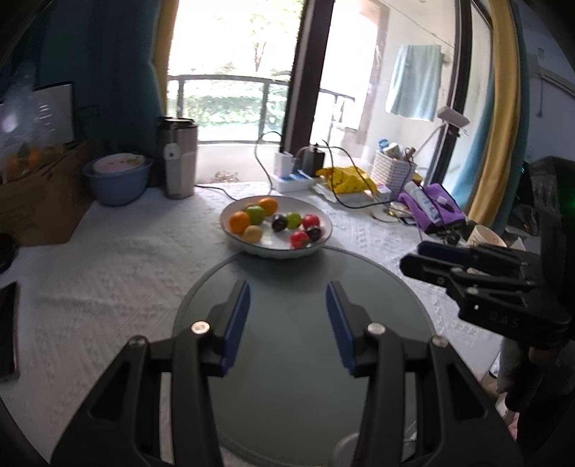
The distance between the lens and the point at 284,161 is 49.9cm.
The distance between the lens and the point at 466,306 is 8.8cm.
The distance between the lens and the point at 442,209 is 46.3cm.
The distance between the lens and the point at 359,157 is 219.1cm.
The distance between the lens and the point at 324,171 is 51.3cm.
The distance between the lens and the point at 349,355 is 7.4cm.
